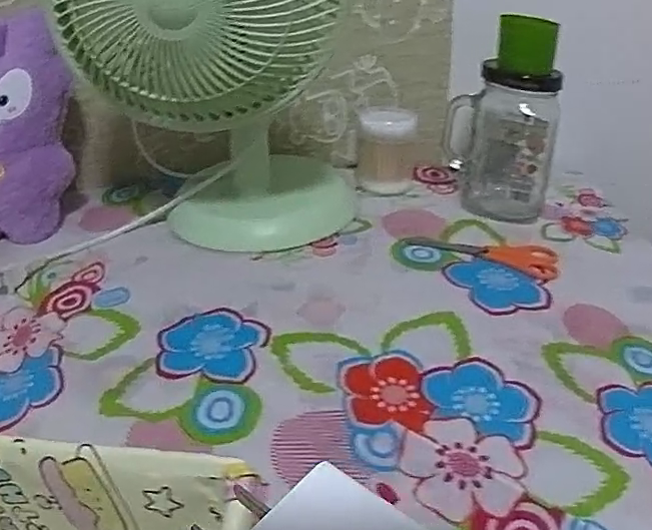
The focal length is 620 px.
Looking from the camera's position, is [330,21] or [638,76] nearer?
[330,21]

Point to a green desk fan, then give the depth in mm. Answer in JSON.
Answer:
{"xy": [201, 39], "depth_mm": 376}

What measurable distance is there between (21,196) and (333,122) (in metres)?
0.317

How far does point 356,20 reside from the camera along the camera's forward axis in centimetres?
58.4

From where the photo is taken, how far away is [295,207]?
0.522 meters

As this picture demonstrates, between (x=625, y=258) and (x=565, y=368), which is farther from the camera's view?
(x=625, y=258)

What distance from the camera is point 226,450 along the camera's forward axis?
0.316 meters

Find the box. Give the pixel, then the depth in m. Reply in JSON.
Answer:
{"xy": [11, 500], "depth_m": 0.204}

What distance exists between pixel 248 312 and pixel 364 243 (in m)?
0.125

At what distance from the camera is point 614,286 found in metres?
0.461

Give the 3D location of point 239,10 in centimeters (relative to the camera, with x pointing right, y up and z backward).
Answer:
(-5.4, 16.3, -36.5)

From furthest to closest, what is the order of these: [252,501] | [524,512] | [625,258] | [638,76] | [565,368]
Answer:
[638,76] > [625,258] > [565,368] > [524,512] > [252,501]

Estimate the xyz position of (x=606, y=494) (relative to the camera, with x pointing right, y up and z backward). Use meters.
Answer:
(0.148, -0.116, -0.283)

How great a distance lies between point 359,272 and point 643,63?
1.443 ft

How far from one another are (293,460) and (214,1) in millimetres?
279

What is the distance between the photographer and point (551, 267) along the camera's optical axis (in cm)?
47.9

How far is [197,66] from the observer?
39.0 cm

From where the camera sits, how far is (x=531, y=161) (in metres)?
0.510

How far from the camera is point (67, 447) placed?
0.634 ft
